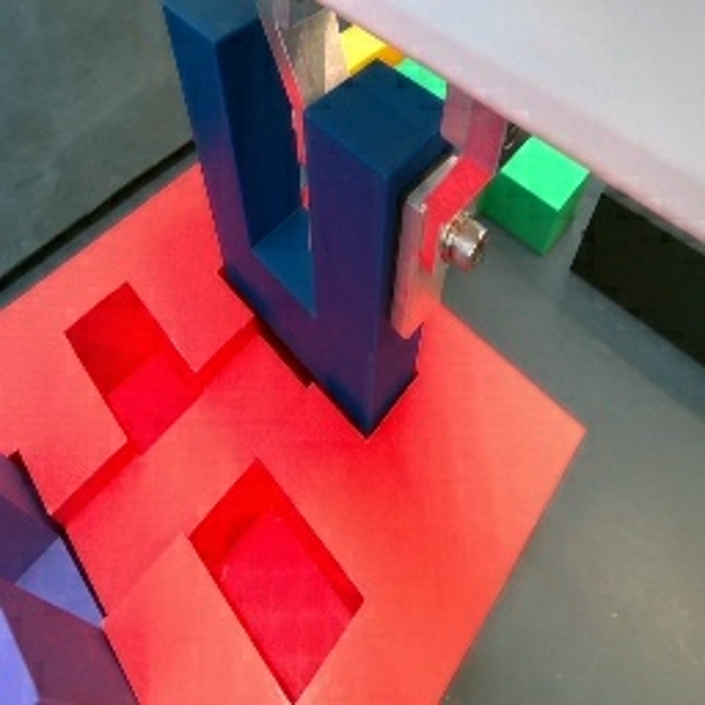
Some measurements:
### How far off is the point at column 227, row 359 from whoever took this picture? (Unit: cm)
20.3

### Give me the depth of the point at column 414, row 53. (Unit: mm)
78

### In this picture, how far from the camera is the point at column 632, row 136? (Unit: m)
0.058

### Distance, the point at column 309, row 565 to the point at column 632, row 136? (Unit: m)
0.174

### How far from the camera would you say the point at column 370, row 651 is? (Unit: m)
0.141

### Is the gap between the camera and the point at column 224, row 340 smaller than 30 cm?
Yes

